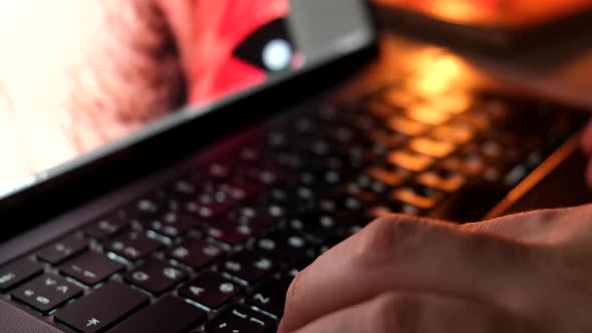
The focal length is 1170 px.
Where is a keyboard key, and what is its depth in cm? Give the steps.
Location: (46, 292)
Opposite edges: (12, 296), (81, 289)
Size in pixels = sqrt((81 - 12)^2 + (296 - 289)^2) = 69 px
Physical size ≈ 1.8 cm
Depth = focal length * physical size / size in pixels = 1170 * 1.8 / 69 = 30.5 cm
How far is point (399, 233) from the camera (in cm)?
24.6
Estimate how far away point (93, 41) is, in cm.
36.2
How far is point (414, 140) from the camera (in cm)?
39.5
